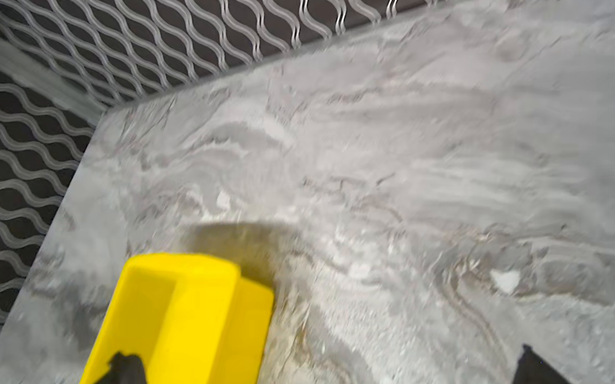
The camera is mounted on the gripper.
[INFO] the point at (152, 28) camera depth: 64.5 cm
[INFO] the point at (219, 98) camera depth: 62.4 cm
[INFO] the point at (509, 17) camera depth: 37.2 cm
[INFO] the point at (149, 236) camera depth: 57.8 cm
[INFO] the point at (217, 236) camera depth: 49.8 cm
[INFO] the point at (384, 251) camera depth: 35.8 cm
